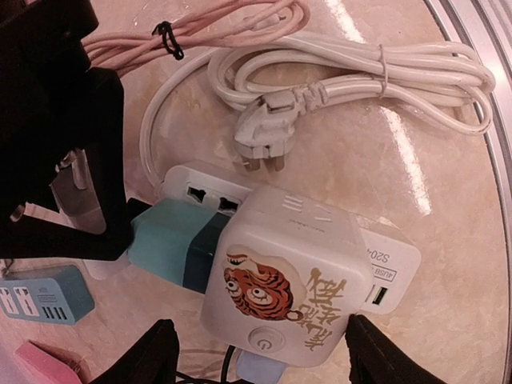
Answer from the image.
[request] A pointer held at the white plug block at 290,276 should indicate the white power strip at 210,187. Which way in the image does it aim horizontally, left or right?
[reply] left
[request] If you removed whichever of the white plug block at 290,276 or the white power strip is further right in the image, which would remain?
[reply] the white power strip
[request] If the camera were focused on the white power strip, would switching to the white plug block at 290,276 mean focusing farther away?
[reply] no
